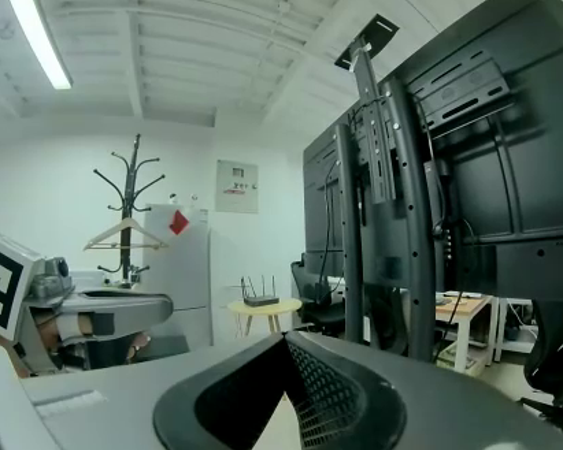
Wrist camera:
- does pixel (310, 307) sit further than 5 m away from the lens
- No.
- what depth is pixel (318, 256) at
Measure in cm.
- 86.8 cm.
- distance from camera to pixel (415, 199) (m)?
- 0.348 m.
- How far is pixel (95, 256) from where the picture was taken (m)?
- 1.608 m.
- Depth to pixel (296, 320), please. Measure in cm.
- 231.3 cm.
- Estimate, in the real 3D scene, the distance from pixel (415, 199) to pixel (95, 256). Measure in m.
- 2.455 m.
